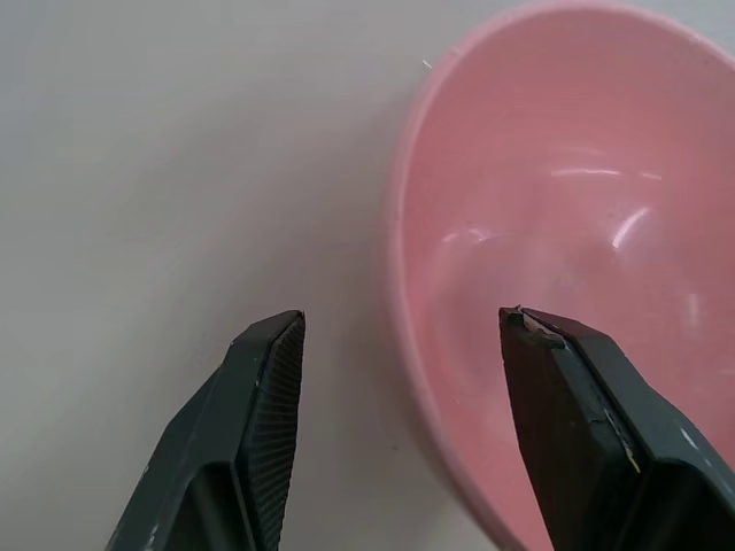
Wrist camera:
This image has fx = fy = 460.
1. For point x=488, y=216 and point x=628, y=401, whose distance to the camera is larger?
Point x=488, y=216, by depth.
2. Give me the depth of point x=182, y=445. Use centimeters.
It's roughly 6.2 cm from the lens.
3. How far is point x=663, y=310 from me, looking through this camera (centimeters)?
Roughly 15.0 cm.
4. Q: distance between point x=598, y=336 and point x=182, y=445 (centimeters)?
Somewhere around 6.7 cm.
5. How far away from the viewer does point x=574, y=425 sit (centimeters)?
Its depth is about 6.6 cm.
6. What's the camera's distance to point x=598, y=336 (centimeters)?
I'd estimate 7.5 cm.
